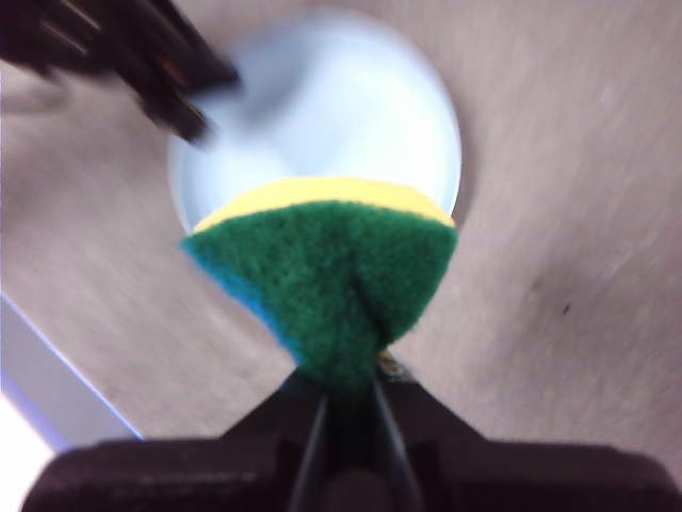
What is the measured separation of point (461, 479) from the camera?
0.054 metres

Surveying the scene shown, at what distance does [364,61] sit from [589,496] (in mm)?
359

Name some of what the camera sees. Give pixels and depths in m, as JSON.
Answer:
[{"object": "cloth", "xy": [331, 268], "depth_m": 0.096}, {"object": "plate", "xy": [321, 118], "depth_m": 0.379}]

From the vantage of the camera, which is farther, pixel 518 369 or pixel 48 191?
pixel 48 191

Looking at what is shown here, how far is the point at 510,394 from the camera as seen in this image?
1.035 ft

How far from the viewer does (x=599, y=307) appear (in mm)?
323

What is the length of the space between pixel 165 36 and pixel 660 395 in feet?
1.206

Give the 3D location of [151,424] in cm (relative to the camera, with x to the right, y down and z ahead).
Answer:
(-13.9, 11.9, 33.9)

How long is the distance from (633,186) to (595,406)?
0.510 feet

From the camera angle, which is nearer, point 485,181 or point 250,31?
point 485,181

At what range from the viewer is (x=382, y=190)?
0.355 feet

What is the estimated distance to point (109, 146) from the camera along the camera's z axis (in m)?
0.402

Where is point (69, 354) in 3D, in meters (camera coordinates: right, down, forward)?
(-0.208, 0.075, 0.360)

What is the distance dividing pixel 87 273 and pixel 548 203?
1.151 feet

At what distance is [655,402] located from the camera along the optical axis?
0.305 metres

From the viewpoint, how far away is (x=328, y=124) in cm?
37.7

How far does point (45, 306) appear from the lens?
0.373 metres

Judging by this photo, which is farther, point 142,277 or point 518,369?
point 142,277
